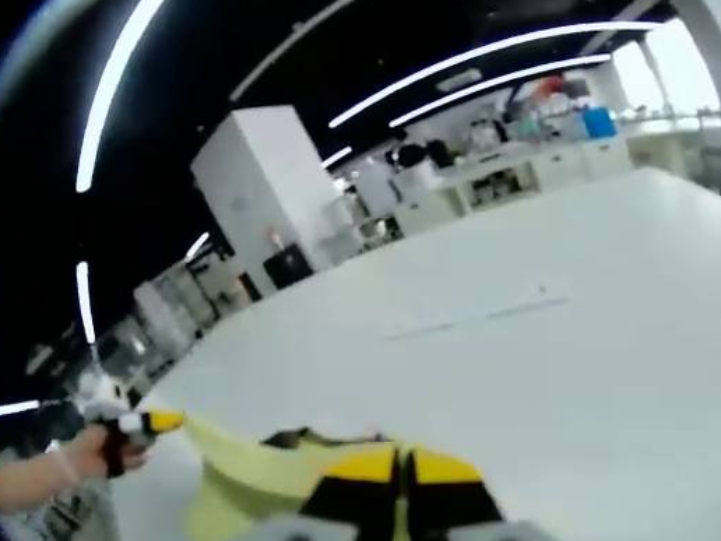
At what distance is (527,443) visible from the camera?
0.167 meters

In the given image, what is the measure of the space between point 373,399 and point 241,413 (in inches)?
11.94

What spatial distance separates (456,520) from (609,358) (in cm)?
23.7

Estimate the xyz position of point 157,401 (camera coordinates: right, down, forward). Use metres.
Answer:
(-0.890, 0.506, 0.934)

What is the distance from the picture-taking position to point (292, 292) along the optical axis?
4.155ft

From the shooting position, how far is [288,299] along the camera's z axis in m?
1.170

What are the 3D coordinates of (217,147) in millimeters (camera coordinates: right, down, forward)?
(-1594, -1387, 2760)

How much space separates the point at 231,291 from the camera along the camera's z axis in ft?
17.625

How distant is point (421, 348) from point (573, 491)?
0.272 meters

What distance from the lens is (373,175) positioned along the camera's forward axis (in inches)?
94.87

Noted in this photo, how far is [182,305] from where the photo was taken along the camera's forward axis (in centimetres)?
530.7

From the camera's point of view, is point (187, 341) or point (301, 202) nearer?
point (301, 202)

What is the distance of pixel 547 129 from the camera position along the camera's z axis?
4.382 meters

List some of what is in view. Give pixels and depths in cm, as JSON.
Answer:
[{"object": "white tabletop", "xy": [608, 327], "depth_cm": 21.4}]

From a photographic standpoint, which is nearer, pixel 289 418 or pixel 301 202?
pixel 289 418

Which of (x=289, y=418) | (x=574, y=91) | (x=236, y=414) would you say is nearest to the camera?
(x=289, y=418)

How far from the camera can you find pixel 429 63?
4.117m

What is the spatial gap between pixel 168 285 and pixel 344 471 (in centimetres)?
645.9
